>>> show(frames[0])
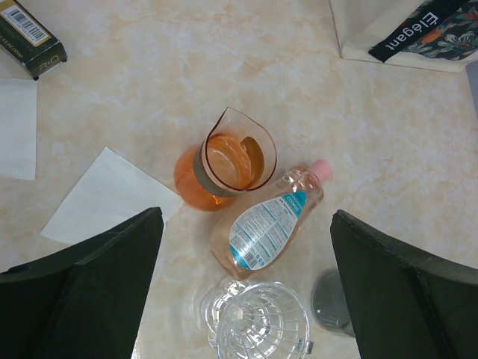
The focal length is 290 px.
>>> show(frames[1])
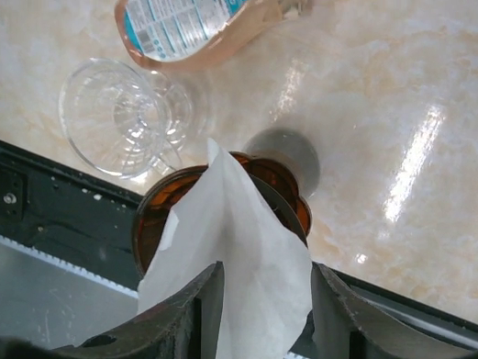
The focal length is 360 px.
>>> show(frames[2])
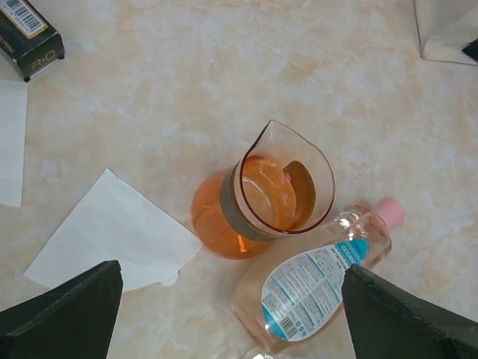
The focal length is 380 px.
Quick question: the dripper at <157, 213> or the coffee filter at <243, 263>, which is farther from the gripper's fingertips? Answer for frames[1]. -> the dripper
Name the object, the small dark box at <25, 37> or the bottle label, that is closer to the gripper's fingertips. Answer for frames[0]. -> the bottle label
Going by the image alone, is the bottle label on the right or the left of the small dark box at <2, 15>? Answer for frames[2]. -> right
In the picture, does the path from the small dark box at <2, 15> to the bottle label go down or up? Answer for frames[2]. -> down
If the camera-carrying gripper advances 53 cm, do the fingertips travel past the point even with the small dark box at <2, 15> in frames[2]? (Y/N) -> Y
